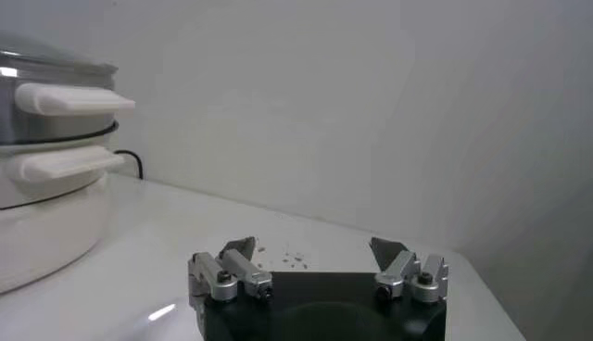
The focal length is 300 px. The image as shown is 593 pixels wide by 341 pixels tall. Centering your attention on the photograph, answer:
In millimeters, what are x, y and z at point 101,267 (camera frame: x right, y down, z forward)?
(-231, 111, 350)

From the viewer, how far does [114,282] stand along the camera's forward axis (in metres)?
0.33

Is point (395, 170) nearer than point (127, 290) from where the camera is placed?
No

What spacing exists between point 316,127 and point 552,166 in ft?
1.29

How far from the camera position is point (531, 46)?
453 millimetres

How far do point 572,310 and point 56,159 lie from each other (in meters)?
0.81

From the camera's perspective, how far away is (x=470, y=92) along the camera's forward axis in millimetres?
484

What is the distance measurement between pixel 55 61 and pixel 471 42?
1.744 feet

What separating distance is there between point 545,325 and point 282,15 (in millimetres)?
738

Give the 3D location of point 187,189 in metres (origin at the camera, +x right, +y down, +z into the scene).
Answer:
(-0.229, 0.036, 0.618)

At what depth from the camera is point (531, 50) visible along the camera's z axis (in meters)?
0.45

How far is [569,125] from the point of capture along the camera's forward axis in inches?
18.57

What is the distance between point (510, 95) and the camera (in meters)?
0.47

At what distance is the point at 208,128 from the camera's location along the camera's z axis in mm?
580

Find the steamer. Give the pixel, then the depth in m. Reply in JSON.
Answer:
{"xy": [42, 84], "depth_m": 0.256}

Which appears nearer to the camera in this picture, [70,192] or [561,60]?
[70,192]

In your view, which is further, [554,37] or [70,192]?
[554,37]

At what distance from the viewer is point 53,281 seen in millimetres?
316
